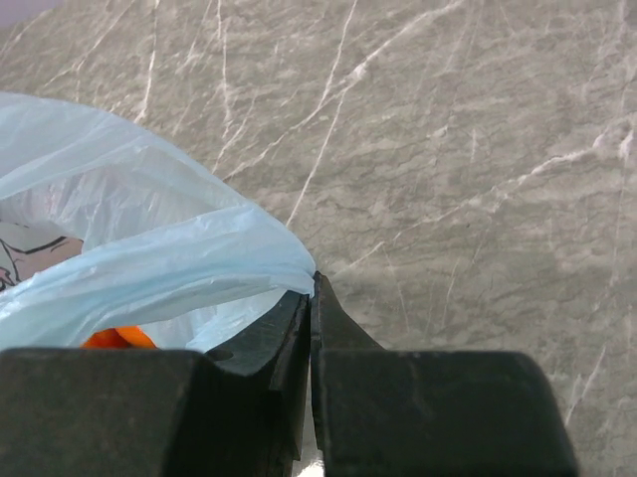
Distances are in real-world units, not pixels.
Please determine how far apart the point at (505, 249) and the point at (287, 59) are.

Close to 282 millimetres.

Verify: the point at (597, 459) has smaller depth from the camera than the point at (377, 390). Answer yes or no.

No

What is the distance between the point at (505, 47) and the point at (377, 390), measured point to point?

That's roughly 353 millimetres.

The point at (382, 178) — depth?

Roughly 312 millimetres.

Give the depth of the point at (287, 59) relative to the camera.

The depth is 396 millimetres.

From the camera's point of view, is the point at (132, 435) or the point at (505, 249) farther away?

The point at (505, 249) is deeper.

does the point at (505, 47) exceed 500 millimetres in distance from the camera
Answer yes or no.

No

